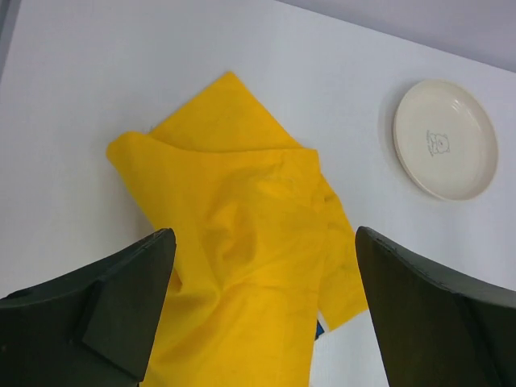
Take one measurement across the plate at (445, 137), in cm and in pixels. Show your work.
Real size: about 20.4 cm
Edge pixels: (411, 89), (480, 193)
Apparent size = sqrt((480 - 411)^2 + (193 - 89)^2) = 125 px
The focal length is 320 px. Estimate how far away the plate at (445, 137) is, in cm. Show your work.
Distance from the camera = focal length * real size / apparent size = 320 * 20.4 / 125 = 52.2 cm
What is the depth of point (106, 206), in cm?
35.8
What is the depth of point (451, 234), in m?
0.483
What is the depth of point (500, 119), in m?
0.563
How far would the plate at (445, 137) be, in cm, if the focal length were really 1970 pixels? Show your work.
Distance from the camera = focal length * real size / apparent size = 1970 * 20.4 / 125 = 321.5 cm
